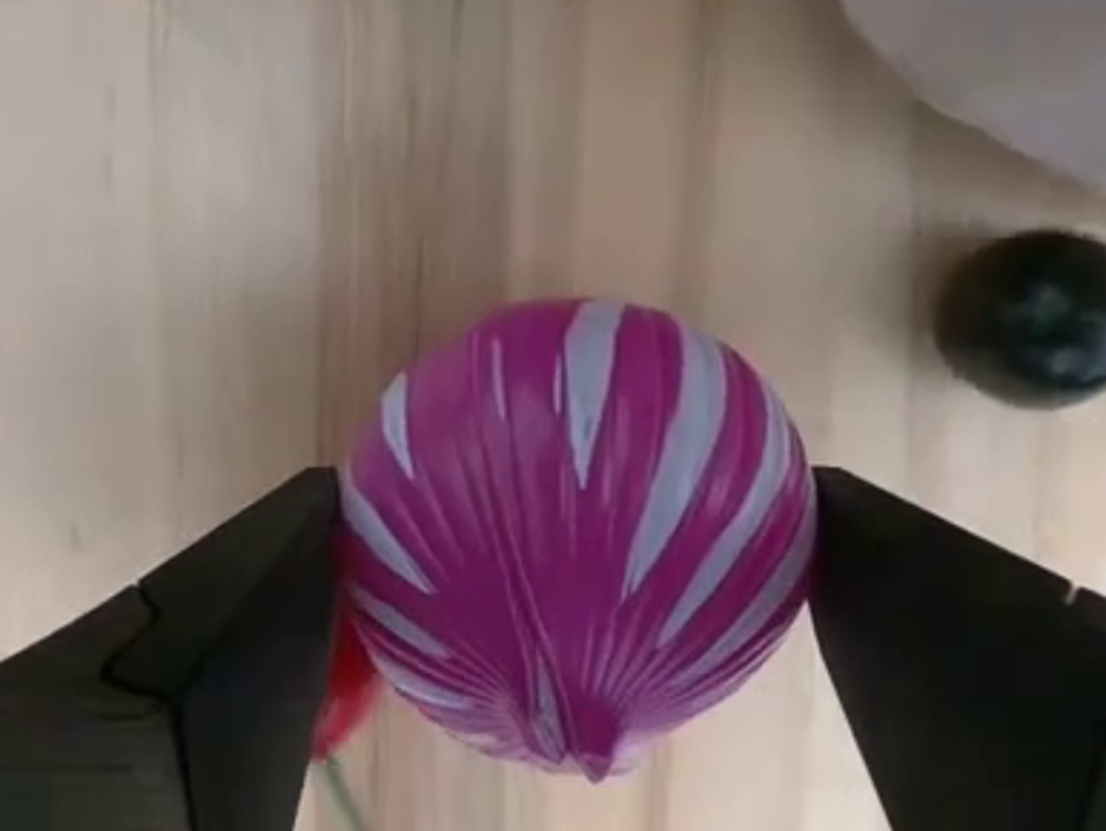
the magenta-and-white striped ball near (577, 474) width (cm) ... 4.8
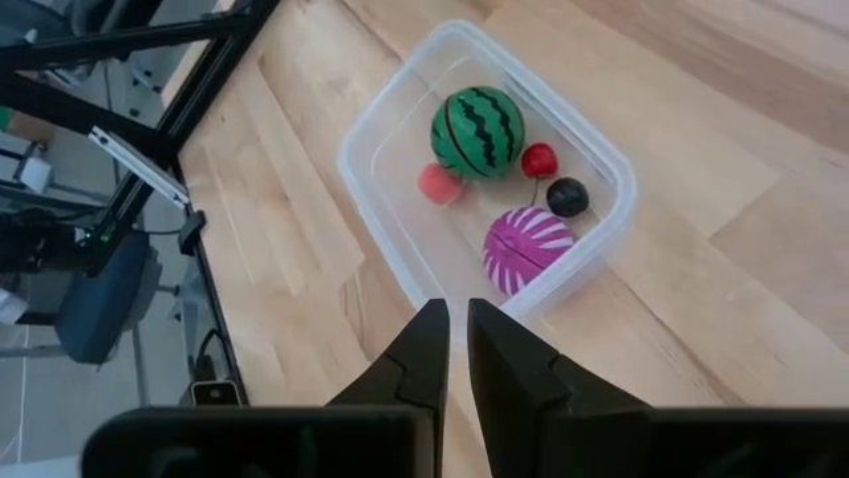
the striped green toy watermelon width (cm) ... 5.8
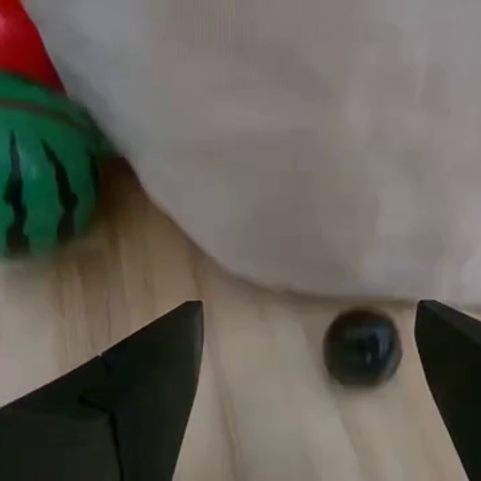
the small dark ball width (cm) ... 2.4
